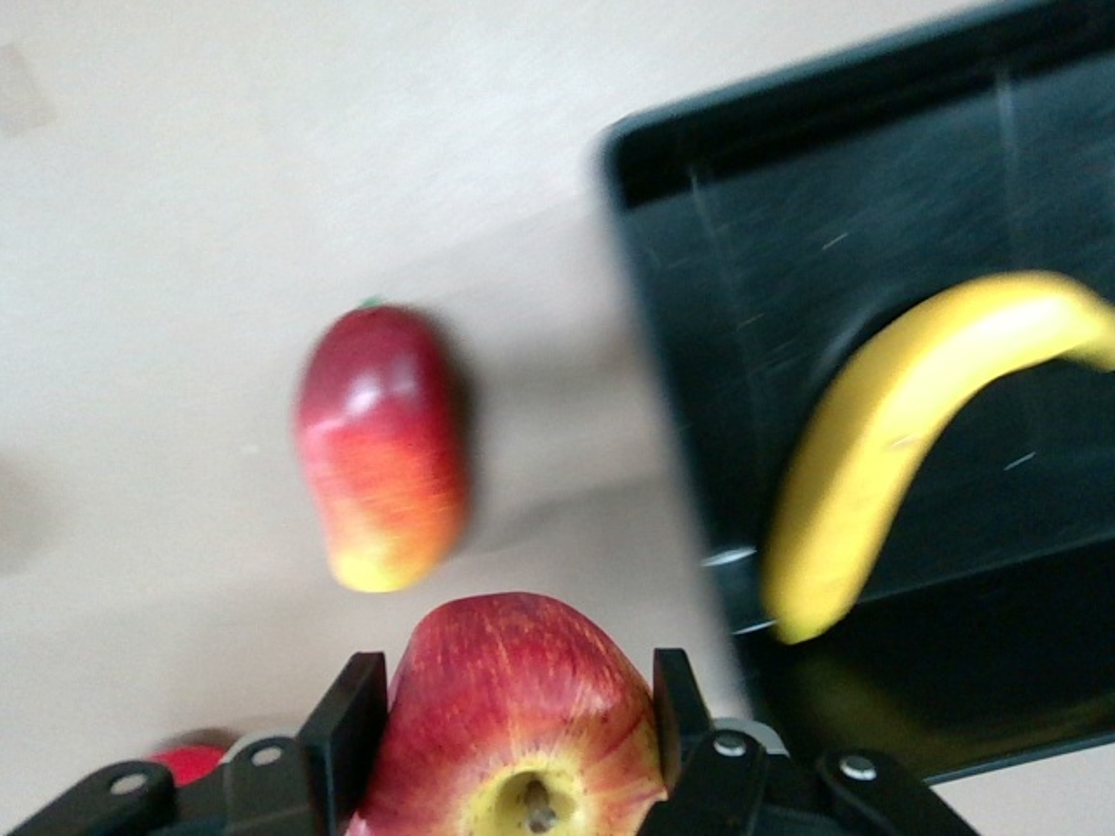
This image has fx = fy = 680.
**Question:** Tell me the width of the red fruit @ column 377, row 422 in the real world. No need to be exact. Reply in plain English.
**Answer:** Just about 60mm.

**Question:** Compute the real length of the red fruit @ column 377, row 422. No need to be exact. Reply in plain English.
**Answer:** It's about 115mm long.

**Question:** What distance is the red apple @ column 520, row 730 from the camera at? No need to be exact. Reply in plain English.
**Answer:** The depth is 131mm.

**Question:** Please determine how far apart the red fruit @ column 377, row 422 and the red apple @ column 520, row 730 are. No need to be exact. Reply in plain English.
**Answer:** It comes to 145mm.

